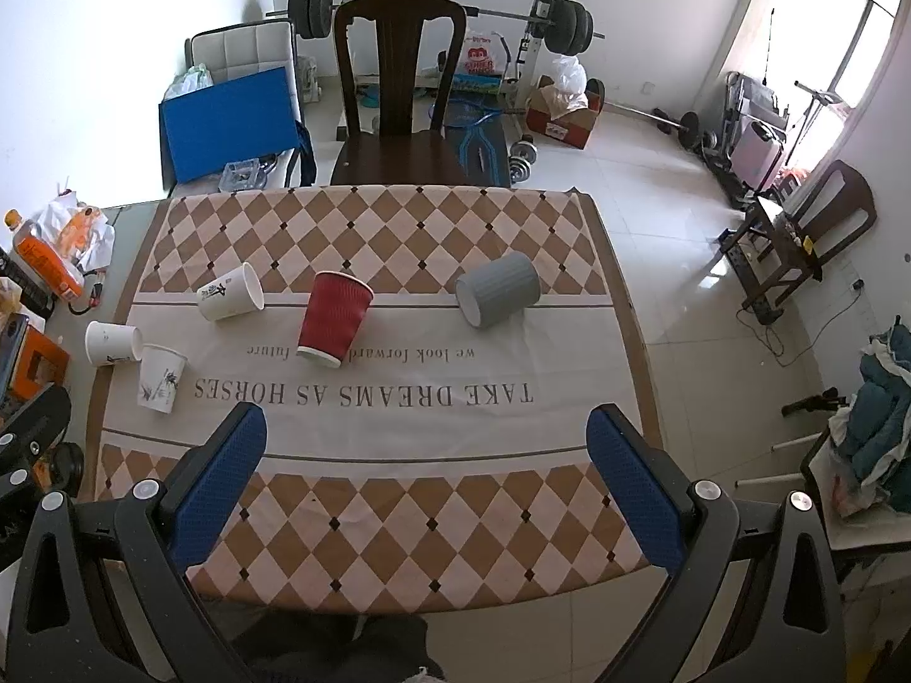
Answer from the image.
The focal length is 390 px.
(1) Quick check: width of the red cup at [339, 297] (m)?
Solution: It's about 0.074 m across.
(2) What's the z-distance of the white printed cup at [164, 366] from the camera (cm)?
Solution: The depth is 44.3 cm.
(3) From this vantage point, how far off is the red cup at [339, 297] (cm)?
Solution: Roughly 49.8 cm from the viewpoint.
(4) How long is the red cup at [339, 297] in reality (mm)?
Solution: Somewhere around 120 mm.
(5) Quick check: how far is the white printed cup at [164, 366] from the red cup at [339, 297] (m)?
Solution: The distance is about 0.272 m.
